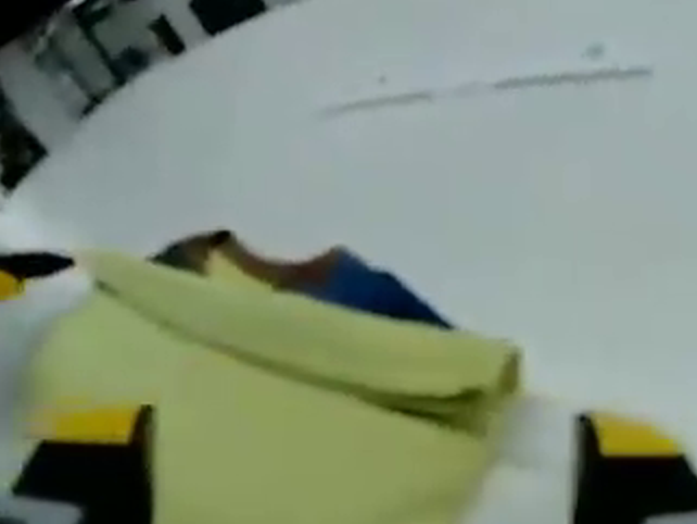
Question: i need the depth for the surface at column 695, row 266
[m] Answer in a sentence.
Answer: Looking through the camera, the surface at column 695, row 266 is about 0.150 m away.

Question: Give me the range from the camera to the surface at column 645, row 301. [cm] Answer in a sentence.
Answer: The camera is separated from the surface at column 645, row 301 by 15.5 cm.

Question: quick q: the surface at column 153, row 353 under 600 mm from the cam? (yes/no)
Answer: Yes.

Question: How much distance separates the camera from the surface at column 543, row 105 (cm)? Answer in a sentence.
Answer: The camera sees the surface at column 543, row 105 at a depth of 26.8 cm.

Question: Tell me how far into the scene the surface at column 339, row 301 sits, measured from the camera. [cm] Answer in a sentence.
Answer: The estimated depth of the surface at column 339, row 301 from the camera is 22.6 cm.

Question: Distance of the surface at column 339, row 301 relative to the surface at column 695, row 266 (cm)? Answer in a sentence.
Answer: Between the surface at column 695, row 266 and the surface at column 339, row 301, the distance is 16.7 cm.

